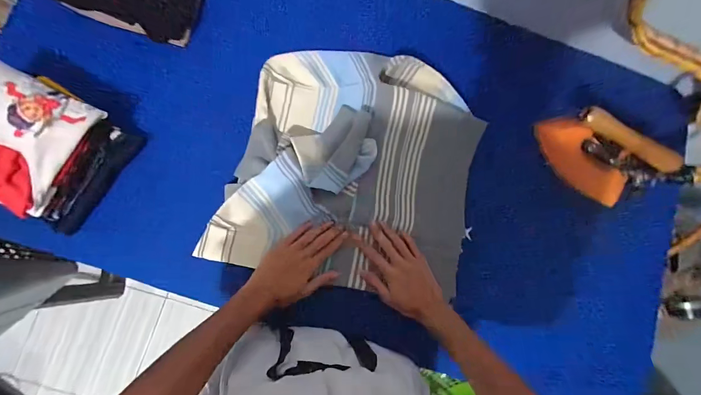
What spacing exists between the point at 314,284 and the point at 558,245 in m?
0.605

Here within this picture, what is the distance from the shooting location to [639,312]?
0.646 m

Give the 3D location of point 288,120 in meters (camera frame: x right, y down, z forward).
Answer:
(-0.108, -0.135, 0.577)

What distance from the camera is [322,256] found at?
0.533m

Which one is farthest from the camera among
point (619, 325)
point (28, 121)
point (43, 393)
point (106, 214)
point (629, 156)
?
point (43, 393)

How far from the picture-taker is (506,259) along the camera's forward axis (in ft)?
2.973

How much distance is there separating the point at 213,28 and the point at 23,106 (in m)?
0.306

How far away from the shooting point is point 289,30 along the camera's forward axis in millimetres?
685

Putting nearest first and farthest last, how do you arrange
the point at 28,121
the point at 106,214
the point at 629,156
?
the point at 28,121 < the point at 106,214 < the point at 629,156

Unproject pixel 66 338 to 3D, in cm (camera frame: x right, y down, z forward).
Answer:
(-102.1, 50.8, 119.1)

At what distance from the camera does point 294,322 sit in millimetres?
488

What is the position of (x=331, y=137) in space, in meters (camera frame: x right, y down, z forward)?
(-0.031, -0.099, 0.545)

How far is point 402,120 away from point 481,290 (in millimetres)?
625

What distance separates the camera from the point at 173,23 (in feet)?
1.866

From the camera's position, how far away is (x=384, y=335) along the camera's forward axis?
492mm

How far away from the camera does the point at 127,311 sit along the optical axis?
1.225 metres

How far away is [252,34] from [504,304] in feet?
2.939

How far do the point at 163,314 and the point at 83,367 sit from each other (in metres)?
0.308

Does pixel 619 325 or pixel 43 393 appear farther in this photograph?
pixel 43 393

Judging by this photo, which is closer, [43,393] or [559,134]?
[559,134]

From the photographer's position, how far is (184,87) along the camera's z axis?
0.579 metres

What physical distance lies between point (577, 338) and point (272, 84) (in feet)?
2.796

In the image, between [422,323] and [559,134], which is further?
[559,134]
